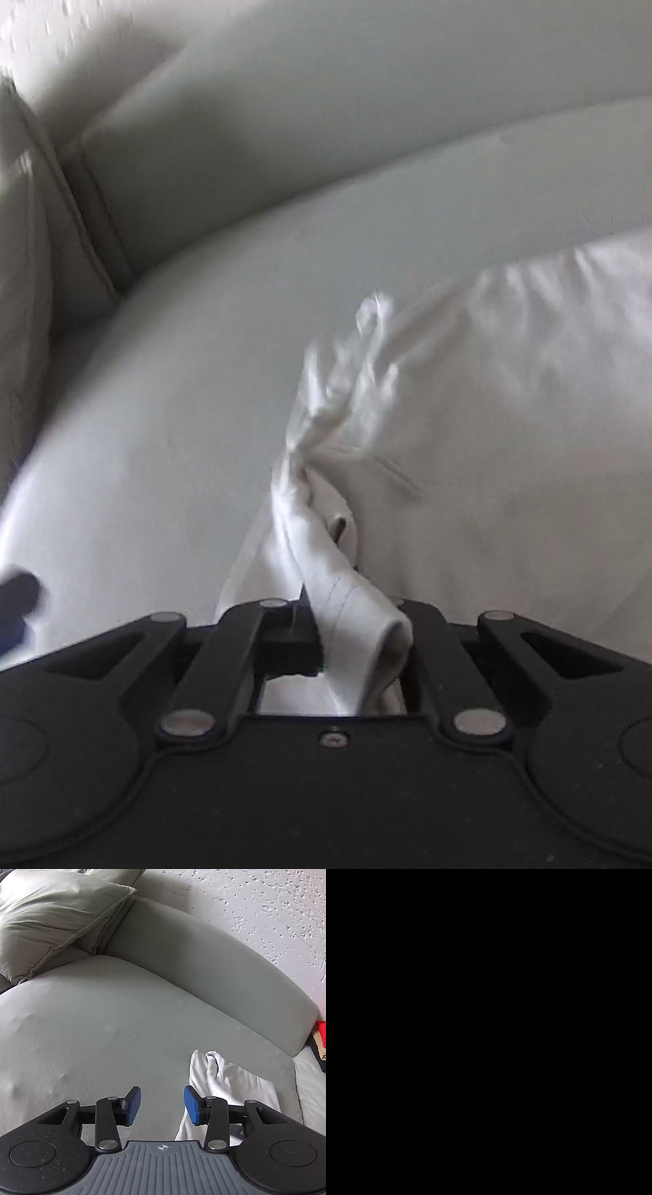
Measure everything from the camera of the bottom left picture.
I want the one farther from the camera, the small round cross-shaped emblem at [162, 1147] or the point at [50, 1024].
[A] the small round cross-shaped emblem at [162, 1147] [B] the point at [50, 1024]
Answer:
B
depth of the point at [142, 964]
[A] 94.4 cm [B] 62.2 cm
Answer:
B
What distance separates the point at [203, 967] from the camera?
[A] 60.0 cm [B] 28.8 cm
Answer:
A
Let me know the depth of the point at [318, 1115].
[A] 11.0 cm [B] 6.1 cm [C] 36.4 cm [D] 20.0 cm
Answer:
C
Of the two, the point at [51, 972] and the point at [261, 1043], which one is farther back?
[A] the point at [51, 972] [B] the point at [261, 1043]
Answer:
B
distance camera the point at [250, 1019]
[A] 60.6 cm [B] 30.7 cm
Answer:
A
